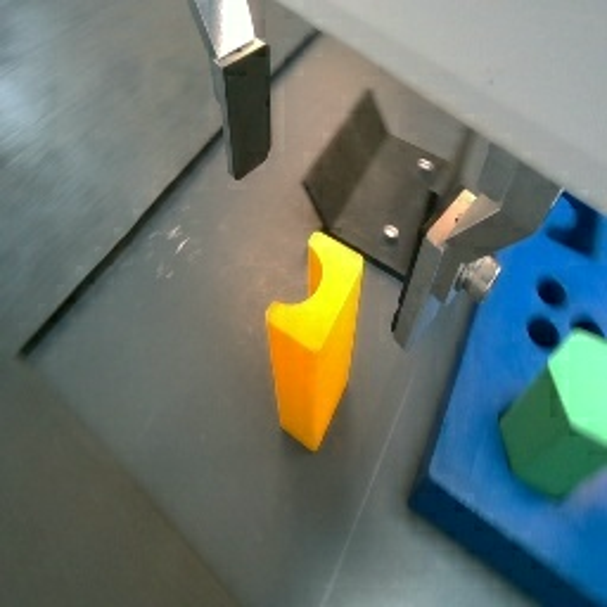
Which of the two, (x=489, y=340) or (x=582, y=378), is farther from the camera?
(x=489, y=340)

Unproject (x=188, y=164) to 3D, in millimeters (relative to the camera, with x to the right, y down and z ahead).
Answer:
(-105, -103, 360)

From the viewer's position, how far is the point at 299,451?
24.5 centimetres

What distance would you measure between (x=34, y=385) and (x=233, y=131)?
0.716 feet

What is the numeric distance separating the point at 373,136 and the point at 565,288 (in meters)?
0.194

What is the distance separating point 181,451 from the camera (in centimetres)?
24.7

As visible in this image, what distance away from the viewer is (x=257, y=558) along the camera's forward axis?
0.715 feet

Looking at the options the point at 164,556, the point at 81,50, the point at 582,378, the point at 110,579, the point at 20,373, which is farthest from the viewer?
the point at 81,50

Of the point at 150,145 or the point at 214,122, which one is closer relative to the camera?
the point at 150,145

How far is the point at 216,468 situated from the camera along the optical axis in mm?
241

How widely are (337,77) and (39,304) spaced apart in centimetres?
35.1

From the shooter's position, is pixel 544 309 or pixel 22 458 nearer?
pixel 22 458

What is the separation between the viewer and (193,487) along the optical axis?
23.7cm

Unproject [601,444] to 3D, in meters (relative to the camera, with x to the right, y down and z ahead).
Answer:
(0.119, 0.041, 0.144)

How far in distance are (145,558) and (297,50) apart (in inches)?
16.91

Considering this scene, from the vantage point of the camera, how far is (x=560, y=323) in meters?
0.222

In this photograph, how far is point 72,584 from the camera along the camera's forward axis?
0.553 feet

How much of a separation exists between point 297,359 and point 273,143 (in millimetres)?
254

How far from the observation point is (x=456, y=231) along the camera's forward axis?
0.101m

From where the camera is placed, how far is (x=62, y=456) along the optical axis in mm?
221

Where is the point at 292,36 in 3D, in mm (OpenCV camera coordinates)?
(-4, -243, 444)

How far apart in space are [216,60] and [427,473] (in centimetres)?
17.1

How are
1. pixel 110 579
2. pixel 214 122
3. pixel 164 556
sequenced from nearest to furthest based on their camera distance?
pixel 110 579, pixel 164 556, pixel 214 122
